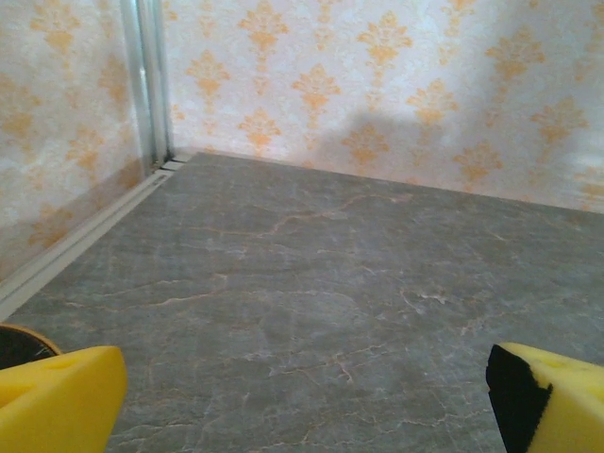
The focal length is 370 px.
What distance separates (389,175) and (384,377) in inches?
12.54

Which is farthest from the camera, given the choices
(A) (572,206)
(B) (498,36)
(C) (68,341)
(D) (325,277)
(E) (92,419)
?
(A) (572,206)

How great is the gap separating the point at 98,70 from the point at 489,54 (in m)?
0.432

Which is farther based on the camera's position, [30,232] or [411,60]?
[411,60]

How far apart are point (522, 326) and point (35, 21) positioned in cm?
47.8

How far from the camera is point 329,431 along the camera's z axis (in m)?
0.199

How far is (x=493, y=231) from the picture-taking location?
394 mm

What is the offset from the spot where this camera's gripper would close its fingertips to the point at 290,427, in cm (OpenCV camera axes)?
(-0.5, 7.3, 10.6)

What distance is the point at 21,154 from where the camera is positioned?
0.337 m

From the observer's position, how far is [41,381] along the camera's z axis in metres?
0.073

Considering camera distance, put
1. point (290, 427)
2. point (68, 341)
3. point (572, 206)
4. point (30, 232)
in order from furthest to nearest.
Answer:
point (572, 206) → point (30, 232) → point (68, 341) → point (290, 427)

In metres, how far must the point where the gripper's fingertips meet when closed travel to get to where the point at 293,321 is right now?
0.173

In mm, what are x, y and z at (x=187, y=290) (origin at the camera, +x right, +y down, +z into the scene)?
(-84, 48, 283)

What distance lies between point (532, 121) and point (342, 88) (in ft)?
0.741

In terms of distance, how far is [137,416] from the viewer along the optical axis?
198 millimetres

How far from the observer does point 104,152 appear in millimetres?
441

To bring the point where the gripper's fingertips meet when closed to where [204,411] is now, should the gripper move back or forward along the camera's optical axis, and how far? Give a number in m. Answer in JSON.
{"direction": "forward", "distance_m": 0.109}

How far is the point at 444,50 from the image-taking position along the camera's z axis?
412mm

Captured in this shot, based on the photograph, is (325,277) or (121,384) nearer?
(121,384)

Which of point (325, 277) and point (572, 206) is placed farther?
point (572, 206)

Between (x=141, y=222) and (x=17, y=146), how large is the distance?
0.411 ft

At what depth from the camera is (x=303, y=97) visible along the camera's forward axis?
18.50 inches

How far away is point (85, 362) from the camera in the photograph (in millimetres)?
82

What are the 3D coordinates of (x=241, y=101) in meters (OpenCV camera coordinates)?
(-0.074, -0.166, 0.489)

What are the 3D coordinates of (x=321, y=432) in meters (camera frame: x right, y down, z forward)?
(0.013, 0.110, 0.198)

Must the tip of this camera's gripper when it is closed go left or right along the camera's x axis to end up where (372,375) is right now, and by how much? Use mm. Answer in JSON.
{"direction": "right", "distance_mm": 46}

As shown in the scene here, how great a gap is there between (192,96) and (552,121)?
447mm
